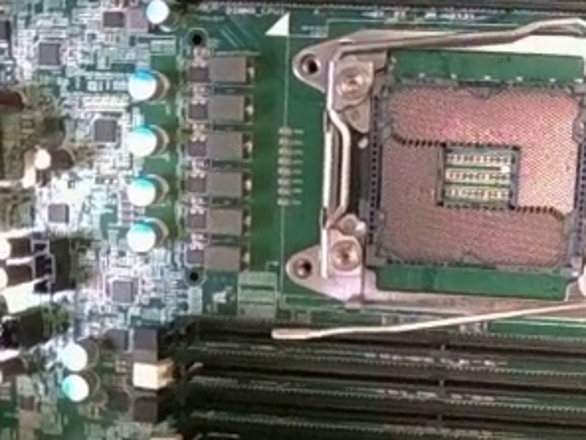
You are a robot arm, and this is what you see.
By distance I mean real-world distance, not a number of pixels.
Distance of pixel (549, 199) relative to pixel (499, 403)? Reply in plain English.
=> Taking depth into account, pixel (499, 403) and pixel (549, 199) are 0.059 m apart.
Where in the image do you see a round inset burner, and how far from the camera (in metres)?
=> This photo doesn't show any round inset burner.
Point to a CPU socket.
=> (474, 173)
